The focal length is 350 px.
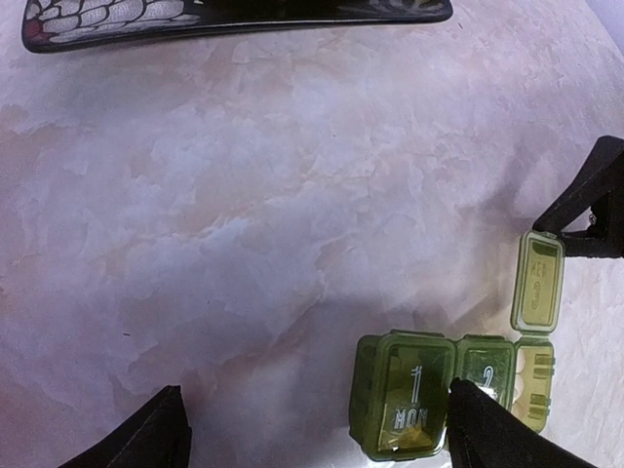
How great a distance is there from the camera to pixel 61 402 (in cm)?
8.5

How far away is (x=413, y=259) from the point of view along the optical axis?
5.13 inches

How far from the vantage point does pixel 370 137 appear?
0.137 meters

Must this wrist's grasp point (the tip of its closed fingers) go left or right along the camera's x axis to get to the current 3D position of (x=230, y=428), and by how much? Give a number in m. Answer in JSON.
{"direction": "left", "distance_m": 0.029}

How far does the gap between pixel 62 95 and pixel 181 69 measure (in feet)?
0.169

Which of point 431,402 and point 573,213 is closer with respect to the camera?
point 431,402

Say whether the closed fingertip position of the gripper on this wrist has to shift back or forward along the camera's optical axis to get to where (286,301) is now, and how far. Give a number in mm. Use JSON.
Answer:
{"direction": "forward", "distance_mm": 19}

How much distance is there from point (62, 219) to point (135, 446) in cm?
7.9

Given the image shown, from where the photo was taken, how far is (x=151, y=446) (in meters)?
0.070

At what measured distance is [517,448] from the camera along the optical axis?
0.055 metres

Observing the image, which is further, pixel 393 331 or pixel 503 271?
pixel 503 271

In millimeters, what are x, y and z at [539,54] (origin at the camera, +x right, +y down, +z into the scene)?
(178, -142, 204)

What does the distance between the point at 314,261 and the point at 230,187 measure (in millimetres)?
39

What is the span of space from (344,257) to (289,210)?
0.026 m

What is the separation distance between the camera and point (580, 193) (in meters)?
0.121

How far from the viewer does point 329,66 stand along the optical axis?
0.459ft

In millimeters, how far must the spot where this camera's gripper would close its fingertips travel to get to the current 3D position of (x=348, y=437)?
29

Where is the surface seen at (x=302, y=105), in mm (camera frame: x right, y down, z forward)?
(-4, -52, 132)

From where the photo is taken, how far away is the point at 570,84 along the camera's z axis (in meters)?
0.210

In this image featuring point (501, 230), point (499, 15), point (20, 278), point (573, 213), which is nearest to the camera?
point (20, 278)

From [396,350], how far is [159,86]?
0.127 metres

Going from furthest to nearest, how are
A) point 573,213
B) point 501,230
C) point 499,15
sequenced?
point 499,15, point 501,230, point 573,213

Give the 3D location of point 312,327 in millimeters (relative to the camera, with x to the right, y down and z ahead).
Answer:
(0, 31, 114)

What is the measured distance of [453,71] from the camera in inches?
6.43

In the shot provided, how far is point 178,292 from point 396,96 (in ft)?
0.404

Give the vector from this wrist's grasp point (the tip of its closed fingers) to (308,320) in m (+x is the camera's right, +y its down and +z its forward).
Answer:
(-0.003, -0.022, 0.020)
